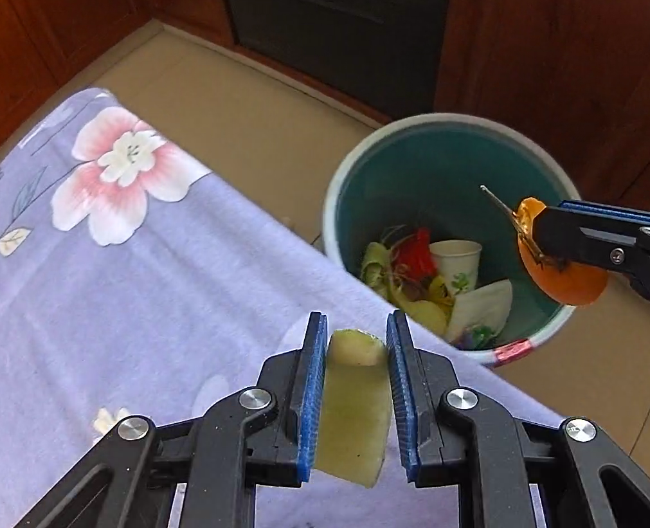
Can you measure the teal trash bin @ (398, 170) to the orange peel @ (565, 282)?
A) 11.0 inches
B) 6.9 inches
A)
Give me the range from the camera to the table @ (44, 298).
A) 4.6 inches
B) 9.9 inches
C) 1.0 inches
D) 2.1 inches
B)
Taking the orange peel @ (565, 282) as the reference, how far behind it is the surface at (110, 78) in depth?
A) 12.5 inches
B) 38.6 inches
C) 18.2 inches
D) 26.5 inches
B)
Range to the surface at (370, 44)?
A) 25.2 inches
B) 42.0 inches
A)
Give the 3D distance separating the surface at (487, 376) and the table @ (44, 298).
A) 6.7 inches
B) 22.9 inches
C) 12.4 inches
C)
How much farther than the teal trash bin @ (398, 170) is the surface at (240, 99) from the camera?
A) 12.2 inches
B) 23.7 inches
B)
Guess how far the surface at (275, 421) is from the lens.
A) 6.0 inches
B) 3.1 inches
B)
